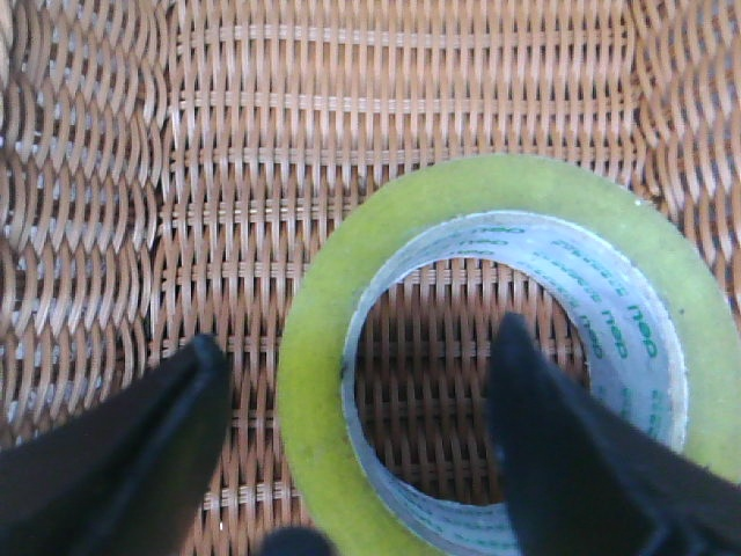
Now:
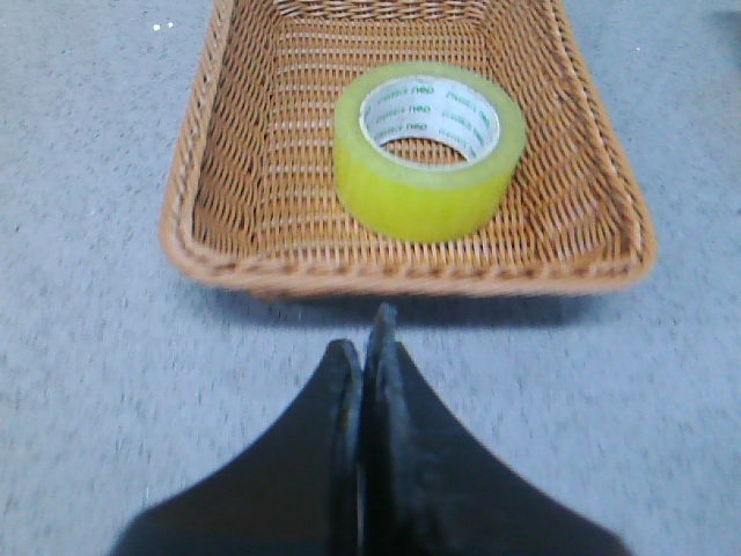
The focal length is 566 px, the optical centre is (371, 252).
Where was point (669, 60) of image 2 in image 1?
out of view
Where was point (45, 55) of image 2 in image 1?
out of view
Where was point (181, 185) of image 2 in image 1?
out of view
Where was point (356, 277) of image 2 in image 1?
out of view
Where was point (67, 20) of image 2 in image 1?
out of view
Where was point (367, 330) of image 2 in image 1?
out of view
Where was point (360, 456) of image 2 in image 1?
on the gripper
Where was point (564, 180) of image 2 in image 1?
out of view
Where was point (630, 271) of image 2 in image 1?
out of view
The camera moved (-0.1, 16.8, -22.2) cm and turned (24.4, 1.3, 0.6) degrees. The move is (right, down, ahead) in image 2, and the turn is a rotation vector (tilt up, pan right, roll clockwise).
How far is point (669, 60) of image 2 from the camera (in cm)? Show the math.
Same point in image 1: out of view, so can't triangulate
Depth: about 49.1 cm
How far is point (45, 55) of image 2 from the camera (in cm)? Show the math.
Same point in image 1: out of view, so can't triangulate
Depth: about 44.4 cm
